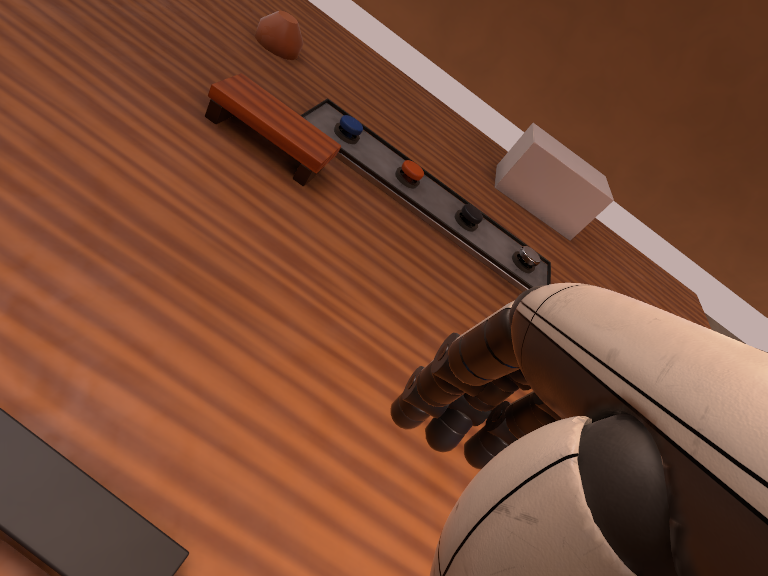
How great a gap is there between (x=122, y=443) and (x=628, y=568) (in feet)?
1.22

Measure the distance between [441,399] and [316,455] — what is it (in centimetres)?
24.2

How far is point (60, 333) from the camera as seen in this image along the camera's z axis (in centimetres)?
39.1

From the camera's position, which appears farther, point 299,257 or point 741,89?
point 741,89

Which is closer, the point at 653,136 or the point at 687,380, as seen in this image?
the point at 687,380

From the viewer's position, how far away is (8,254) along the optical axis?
0.41 metres

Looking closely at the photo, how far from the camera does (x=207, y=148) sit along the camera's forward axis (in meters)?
0.64

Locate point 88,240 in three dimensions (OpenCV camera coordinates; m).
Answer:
(-0.279, -0.045, 0.459)

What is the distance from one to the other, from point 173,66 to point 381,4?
4063mm

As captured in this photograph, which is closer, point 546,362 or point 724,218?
point 546,362

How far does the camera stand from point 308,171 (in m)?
0.68

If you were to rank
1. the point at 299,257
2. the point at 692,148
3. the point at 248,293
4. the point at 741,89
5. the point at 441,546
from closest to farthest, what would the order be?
the point at 441,546
the point at 248,293
the point at 299,257
the point at 741,89
the point at 692,148

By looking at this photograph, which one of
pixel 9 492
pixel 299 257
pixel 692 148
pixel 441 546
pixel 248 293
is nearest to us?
pixel 441 546

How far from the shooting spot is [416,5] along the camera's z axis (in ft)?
13.49

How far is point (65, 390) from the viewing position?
1.200ft

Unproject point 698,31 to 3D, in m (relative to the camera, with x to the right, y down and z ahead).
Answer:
(2.386, -1.946, 3.682)

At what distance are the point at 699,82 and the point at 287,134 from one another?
4.37m

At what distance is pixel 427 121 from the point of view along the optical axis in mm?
1137

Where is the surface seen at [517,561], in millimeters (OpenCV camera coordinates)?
(26, 53, 93)

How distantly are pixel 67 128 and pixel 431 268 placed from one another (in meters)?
0.49

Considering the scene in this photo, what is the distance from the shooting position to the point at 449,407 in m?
0.27

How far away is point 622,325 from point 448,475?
17.01 inches

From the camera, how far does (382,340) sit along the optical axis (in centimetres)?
58.2
